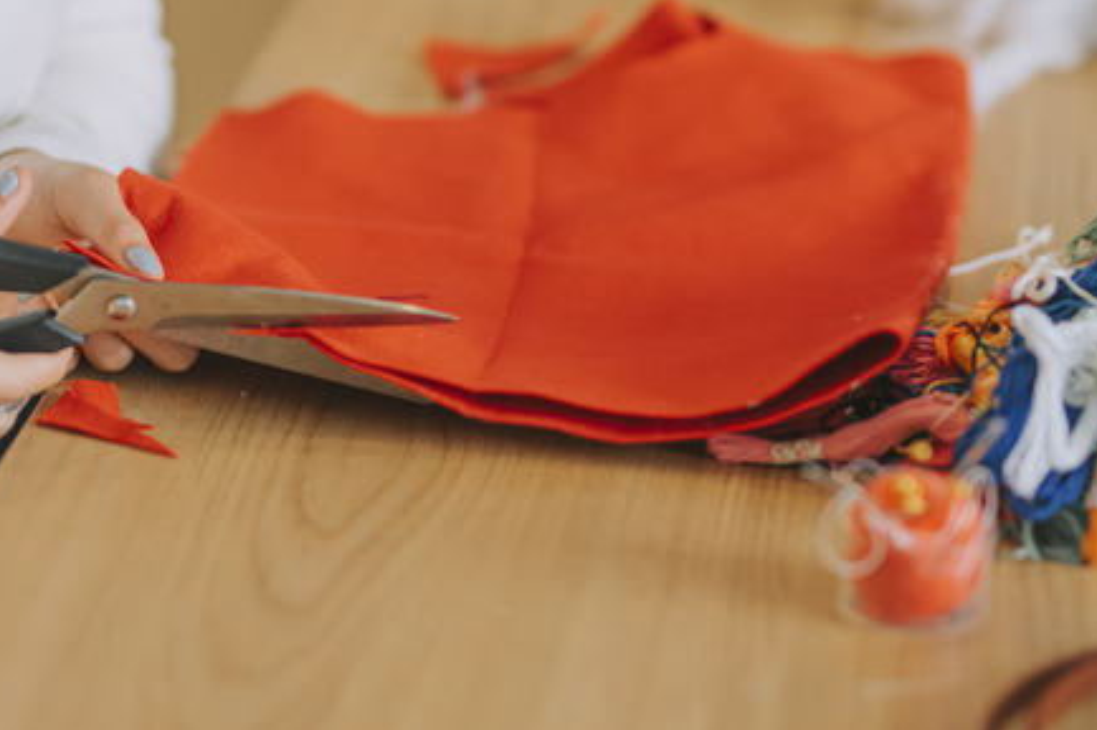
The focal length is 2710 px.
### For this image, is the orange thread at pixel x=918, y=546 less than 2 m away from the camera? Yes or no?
yes

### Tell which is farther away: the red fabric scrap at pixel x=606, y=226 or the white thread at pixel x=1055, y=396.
the red fabric scrap

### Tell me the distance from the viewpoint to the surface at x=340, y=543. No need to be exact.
about 0.86 m

